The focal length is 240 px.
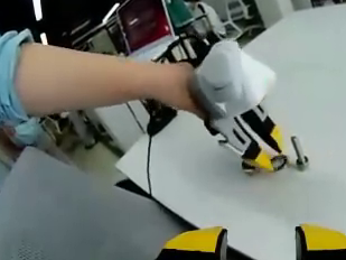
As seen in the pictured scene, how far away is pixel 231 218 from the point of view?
31.6 centimetres

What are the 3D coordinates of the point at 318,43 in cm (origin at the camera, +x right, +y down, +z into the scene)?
(43.7, -27.8, 60.0)

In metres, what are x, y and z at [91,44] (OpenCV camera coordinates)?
(-2.049, -1.921, 5.133)

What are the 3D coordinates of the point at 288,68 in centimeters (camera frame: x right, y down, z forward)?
(30.3, -16.7, 56.7)

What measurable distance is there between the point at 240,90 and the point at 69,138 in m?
4.846

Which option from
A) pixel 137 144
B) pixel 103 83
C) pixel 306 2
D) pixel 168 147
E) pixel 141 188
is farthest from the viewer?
pixel 306 2

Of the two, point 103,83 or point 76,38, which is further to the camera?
point 76,38

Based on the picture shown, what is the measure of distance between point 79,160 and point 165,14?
3577mm

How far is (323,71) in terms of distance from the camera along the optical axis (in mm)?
465

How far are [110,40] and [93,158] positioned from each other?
2831mm

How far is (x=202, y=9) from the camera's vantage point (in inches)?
94.36

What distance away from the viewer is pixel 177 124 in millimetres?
670

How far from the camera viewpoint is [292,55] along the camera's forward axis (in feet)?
2.042

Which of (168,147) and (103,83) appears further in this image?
(168,147)

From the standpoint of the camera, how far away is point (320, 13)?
2.736 ft

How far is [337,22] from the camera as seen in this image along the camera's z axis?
660 millimetres

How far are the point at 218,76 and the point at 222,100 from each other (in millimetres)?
29

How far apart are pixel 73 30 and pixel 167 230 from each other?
6153 millimetres

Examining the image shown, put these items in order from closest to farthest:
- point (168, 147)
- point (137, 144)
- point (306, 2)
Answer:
1. point (168, 147)
2. point (137, 144)
3. point (306, 2)

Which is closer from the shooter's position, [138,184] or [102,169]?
[138,184]

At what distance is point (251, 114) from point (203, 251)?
0.259 m

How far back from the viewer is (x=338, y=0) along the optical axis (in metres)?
3.131

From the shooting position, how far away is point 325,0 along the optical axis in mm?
3043
